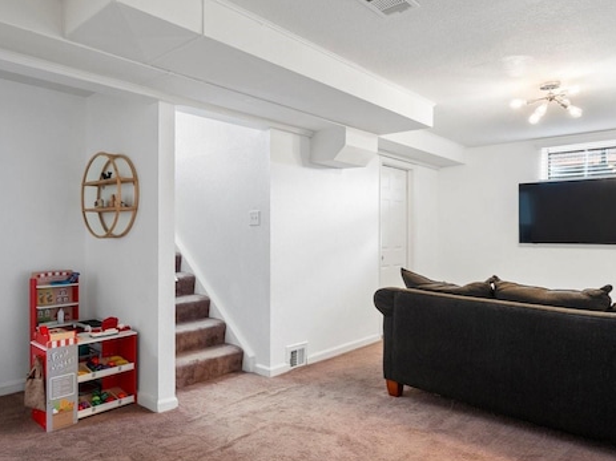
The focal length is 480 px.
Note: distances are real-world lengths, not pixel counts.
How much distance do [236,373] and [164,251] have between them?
1.37 meters

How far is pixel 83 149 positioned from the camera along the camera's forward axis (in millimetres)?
3835

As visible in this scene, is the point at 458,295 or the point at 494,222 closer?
the point at 458,295

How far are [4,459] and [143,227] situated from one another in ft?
5.11

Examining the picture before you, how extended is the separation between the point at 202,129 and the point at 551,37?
294 cm

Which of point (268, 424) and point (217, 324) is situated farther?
point (217, 324)

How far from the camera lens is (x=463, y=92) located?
12.9ft

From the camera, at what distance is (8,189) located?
3.42 m

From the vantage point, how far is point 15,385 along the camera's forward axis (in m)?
3.36

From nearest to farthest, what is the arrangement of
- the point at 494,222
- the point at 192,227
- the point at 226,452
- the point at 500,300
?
the point at 226,452
the point at 500,300
the point at 192,227
the point at 494,222

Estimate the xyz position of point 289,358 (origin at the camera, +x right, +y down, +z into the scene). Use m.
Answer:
(-0.16, 1.11, 4.05)

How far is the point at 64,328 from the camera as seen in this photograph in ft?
10.5

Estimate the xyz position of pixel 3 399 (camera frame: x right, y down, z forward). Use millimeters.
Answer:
(-2150, 1192, 3211)

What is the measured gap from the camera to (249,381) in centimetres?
371

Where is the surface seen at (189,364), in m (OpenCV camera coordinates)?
(-0.92, 1.05, 3.62)

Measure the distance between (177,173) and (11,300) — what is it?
1.96 metres

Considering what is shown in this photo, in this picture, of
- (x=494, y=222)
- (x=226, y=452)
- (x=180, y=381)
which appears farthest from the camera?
(x=494, y=222)

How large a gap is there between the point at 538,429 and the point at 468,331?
2.29ft

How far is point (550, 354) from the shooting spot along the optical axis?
105 inches

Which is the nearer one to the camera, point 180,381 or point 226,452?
point 226,452

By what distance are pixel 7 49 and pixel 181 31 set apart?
93cm

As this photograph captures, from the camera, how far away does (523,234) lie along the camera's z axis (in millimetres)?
5849

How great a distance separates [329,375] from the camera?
3.93m
